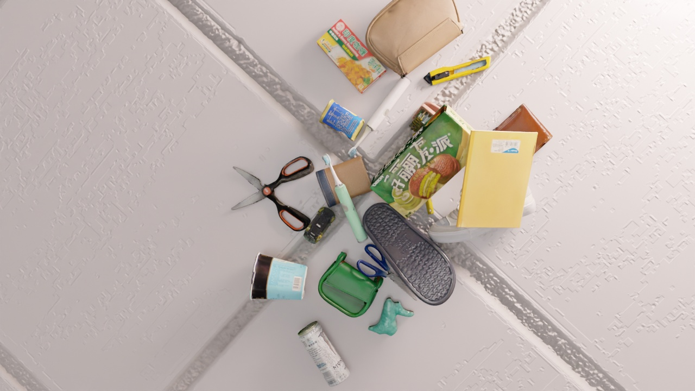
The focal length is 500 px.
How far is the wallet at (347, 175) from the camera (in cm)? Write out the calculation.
Edges: (321, 190), (367, 172)
Real size parallel to the image plane ≈ 11.5 cm
Size in the image = sqrt((367 - 321)^2 + (190 - 172)^2) = 49 px
Distance = focal length * real size / size in the image = 500 * 11.5 / 49 = 117.3 cm
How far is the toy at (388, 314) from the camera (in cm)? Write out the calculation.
Edges: (398, 301), (377, 333)
Real size parallel to the image plane ≈ 8.9 cm
Size in the image = sqrt((398 - 377)^2 + (333 - 301)^2) = 38 px
Distance = focal length * real size / size in the image = 500 * 8.9 / 38 = 117.1 cm
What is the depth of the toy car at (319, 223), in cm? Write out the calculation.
Edges: (331, 209), (307, 240)
Real size parallel to the image plane ≈ 9.2 cm
Size in the image = sqrt((331 - 307)^2 + (240 - 209)^2) = 39 px
Distance = focal length * real size / size in the image = 500 * 9.2 / 39 = 117.9 cm
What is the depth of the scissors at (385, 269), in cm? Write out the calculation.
Edges: (370, 243), (414, 299)
Real size parallel to the image plane ≈ 16.6 cm
Size in the image = sqrt((414 - 370)^2 + (299 - 243)^2) = 71 px
Distance = focal length * real size / size in the image = 500 * 16.6 / 71 = 116.9 cm
